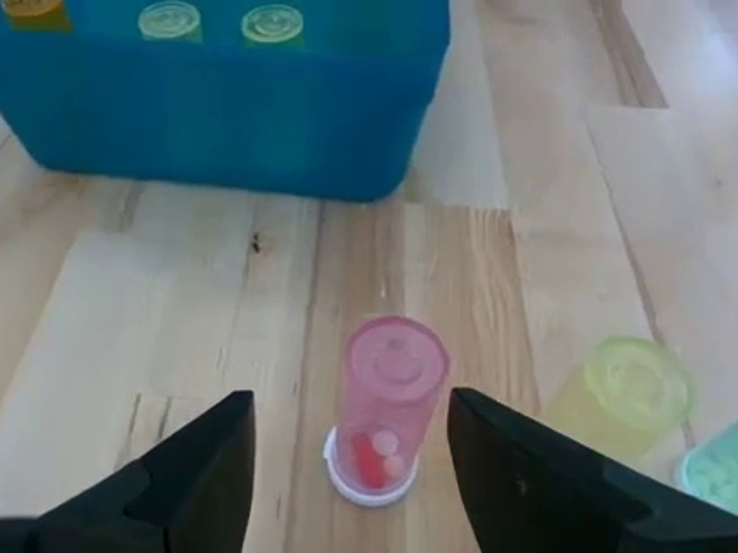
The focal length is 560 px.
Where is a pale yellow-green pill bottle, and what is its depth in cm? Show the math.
Position in the image: (624, 399)
Edge pixels: (583, 364), (661, 437)
Size in pixels = √((661 − 583)² + (437 − 364)²) = 107 px
Actual size ≈ 2.2 cm
Distance from the camera = focal length × actual size ÷ size in pixels = 560 × 2.2 ÷ 107 = 11.5 cm
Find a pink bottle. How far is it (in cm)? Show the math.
Position in the image: (397, 357)
Edge pixels: (341, 398), (426, 424)
Size in pixels = √((426 − 341)² + (424 − 398)²) = 89 px
Actual size ≈ 2.1 cm
Distance from the camera = focal length × actual size ÷ size in pixels = 560 × 2.1 ÷ 89 = 13.2 cm
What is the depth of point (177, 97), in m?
0.205
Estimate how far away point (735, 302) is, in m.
0.207
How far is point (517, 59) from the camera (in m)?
0.300
